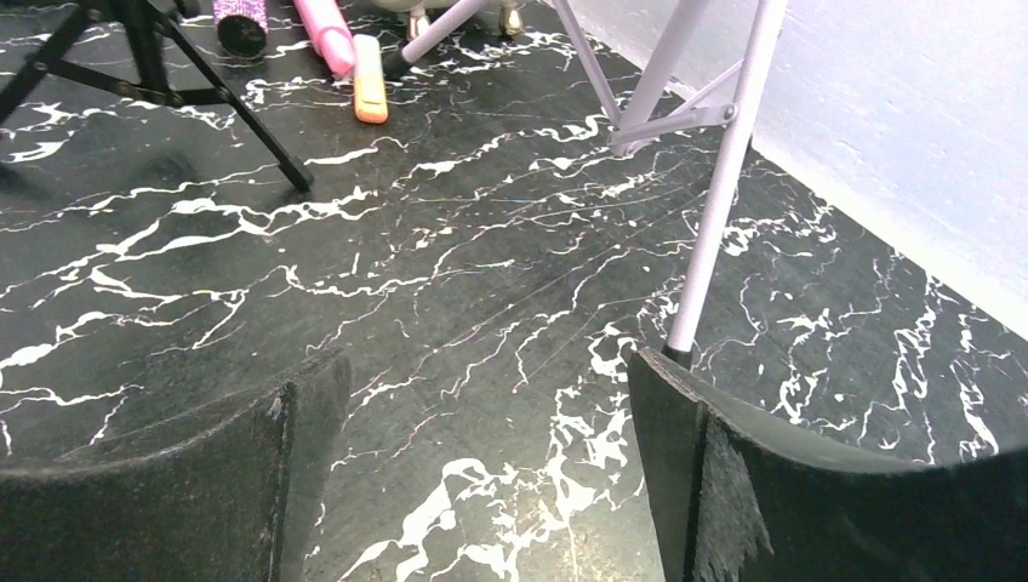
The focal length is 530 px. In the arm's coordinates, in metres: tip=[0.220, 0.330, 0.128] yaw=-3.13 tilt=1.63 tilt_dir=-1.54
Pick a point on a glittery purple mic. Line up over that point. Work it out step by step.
Glittery purple mic: at (236, 23)
Spot straight below the gripper: (426, 510)
Gap right in the picture ≈ -0.182 m
Gap up in the picture ≈ 0.326 m
Picture right, in the arm's axes = (cos(yaw), sin(yaw)) = (cos(-3.13), sin(-3.13)) = (-1.000, -0.012)
Picture up, in the arm's axes = (-sin(yaw), cos(yaw)) = (0.012, -1.000)
Move = gap right × picture right + gap up × picture up = -0.182 × (-1.000, -0.012) + 0.326 × (0.012, -1.000) = (0.186, -0.324) m
Goal = tip + move = (0.220, 0.330) + (0.186, -0.324) = (0.406, 0.006) m
Distance to move = √(0.186² + (-0.324)²) = 0.374 m
Lined up before the move (within 0.02 m)? 0.374 ≥ 0.02, so no
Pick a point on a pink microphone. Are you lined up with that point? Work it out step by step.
Pink microphone: at (326, 27)
Spot straight below the gripper: (426, 510)
Gap right in the picture ≈ -0.124 m
Gap up in the picture ≈ 0.354 m
Picture right, in the arm's axes = (cos(yaw), sin(yaw)) = (cos(-3.13), sin(-3.13)) = (-1.000, -0.012)
Picture up, in the arm's axes = (-sin(yaw), cos(yaw)) = (0.012, -1.000)
Move = gap right × picture right + gap up × picture up = -0.124 × (-1.000, -0.012) + 0.354 × (0.012, -1.000) = (0.128, -0.353) m
Goal = tip + move = (0.220, 0.330) + (0.128, -0.353) = (0.348, -0.023) m
Distance to move = √(0.128² + (-0.353)²) = 0.375 m
Lined up (within 0.02 m)? 0.375 ≥ 0.02, so no
